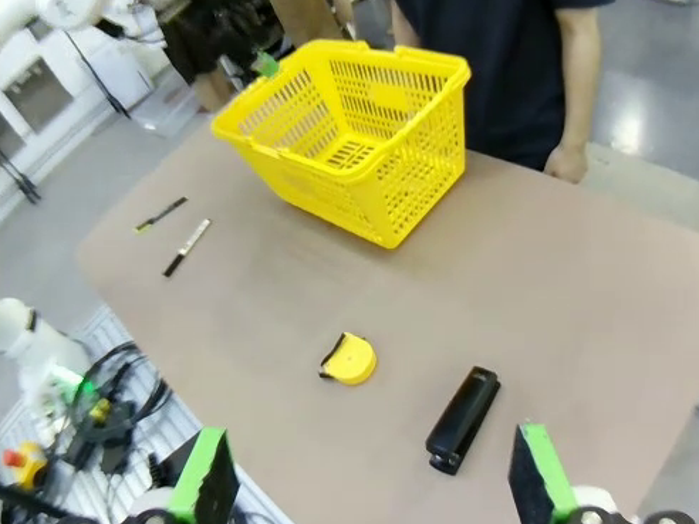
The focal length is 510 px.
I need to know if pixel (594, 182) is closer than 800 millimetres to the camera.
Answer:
Nope.
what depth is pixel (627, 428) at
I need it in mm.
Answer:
471
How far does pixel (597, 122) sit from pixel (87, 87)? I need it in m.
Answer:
4.053
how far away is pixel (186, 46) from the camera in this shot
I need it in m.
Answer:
2.312
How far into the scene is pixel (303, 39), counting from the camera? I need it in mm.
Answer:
2229
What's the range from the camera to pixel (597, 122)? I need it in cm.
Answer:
205.8
